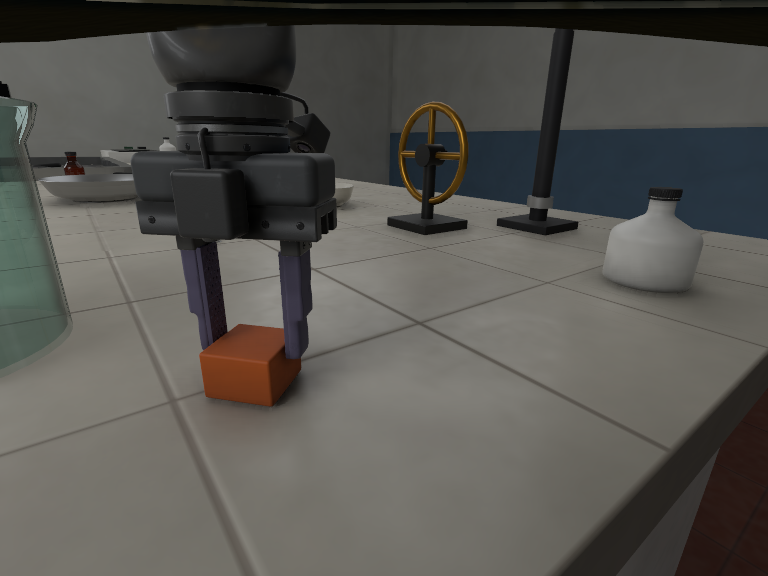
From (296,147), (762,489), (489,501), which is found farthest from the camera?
(762,489)

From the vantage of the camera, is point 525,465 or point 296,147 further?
point 296,147

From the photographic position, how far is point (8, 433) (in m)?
0.24

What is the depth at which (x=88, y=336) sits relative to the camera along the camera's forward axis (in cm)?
36.2

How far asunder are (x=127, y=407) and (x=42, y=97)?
441.6 centimetres

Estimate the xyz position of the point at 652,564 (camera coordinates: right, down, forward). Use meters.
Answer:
(0.500, 0.515, 0.762)

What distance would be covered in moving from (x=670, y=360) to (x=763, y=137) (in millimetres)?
3317

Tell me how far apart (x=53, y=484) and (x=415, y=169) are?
5335 mm

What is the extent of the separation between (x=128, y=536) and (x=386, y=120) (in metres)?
5.75

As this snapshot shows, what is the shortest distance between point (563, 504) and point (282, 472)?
0.469ft

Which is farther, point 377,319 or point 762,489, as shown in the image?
point 762,489

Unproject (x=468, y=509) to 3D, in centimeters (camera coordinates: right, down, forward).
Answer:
(4.1, 10.7, 19.7)

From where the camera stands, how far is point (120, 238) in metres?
0.72

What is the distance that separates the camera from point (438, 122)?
15.813ft

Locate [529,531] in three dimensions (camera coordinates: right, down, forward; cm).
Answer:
(6.6, 11.1, 18.6)

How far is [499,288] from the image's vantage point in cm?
50.2

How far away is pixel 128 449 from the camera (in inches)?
9.10

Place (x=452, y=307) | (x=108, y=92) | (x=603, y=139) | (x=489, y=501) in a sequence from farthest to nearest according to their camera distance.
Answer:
(x=108, y=92) → (x=603, y=139) → (x=452, y=307) → (x=489, y=501)

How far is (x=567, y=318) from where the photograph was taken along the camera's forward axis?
0.42m

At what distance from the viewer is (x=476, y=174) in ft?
14.74

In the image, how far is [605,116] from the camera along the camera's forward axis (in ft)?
11.01

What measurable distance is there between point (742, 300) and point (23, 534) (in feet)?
2.15

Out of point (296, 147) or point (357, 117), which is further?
point (357, 117)
